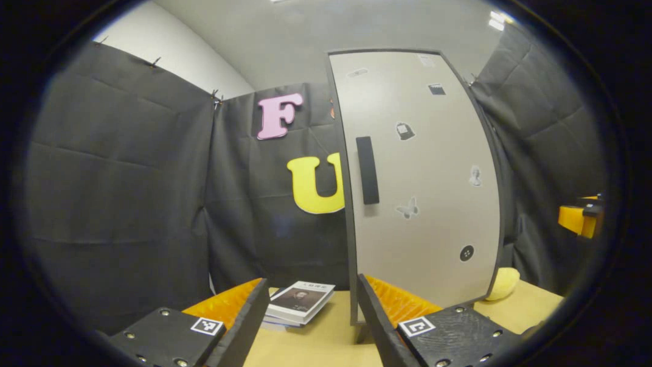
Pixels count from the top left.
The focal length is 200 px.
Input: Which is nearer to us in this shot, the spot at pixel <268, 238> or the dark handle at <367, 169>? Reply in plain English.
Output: Between the spot at pixel <268, 238> and the dark handle at <367, 169>, the one more in the foreground is the dark handle at <367, 169>.
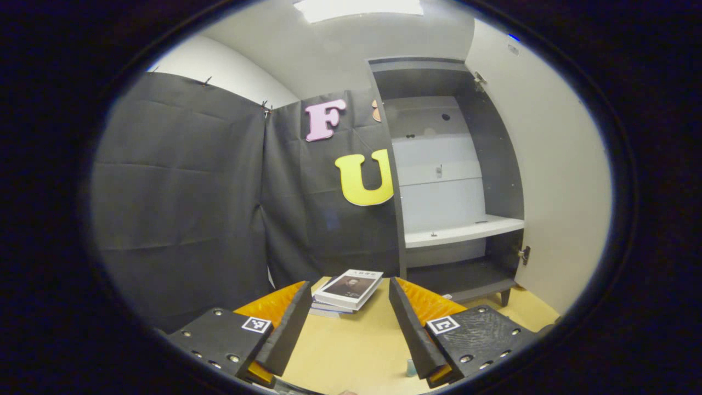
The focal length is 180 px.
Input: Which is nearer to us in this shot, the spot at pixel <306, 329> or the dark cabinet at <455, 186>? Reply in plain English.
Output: Between the spot at pixel <306, 329> and the dark cabinet at <455, 186>, the one more in the foreground is the spot at pixel <306, 329>.
